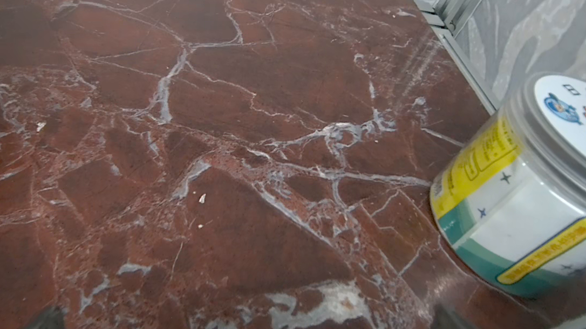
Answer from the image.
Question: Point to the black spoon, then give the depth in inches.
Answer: I can't find the black spoon in this picture.

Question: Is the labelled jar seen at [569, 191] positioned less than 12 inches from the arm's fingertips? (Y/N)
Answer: Y

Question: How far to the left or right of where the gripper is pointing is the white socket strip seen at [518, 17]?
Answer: I can't find the white socket strip in this picture.

